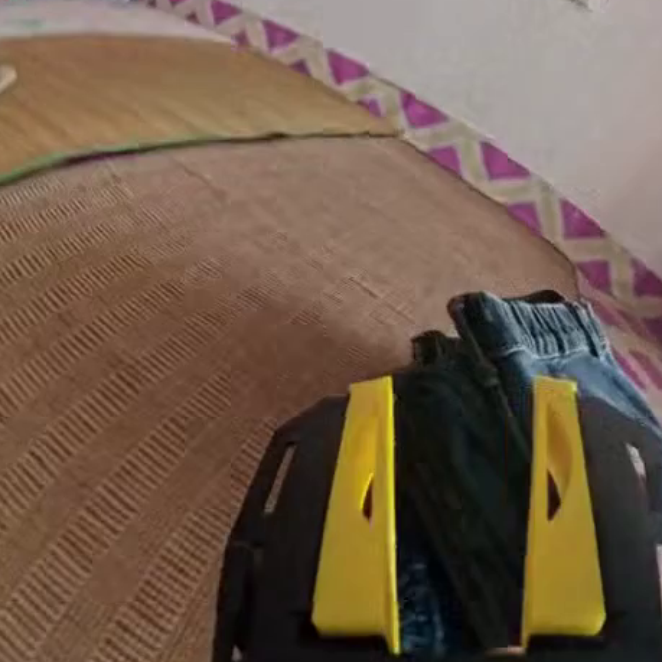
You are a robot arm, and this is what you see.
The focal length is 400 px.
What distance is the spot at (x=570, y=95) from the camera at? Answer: about 142.9 cm
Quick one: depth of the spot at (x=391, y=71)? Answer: about 174.9 cm
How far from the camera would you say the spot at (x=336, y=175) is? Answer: about 104.0 cm
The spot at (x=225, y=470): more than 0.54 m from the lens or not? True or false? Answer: false
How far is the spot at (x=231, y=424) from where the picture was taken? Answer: about 40.2 cm
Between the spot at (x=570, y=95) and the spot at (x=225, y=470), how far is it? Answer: about 192.6 cm
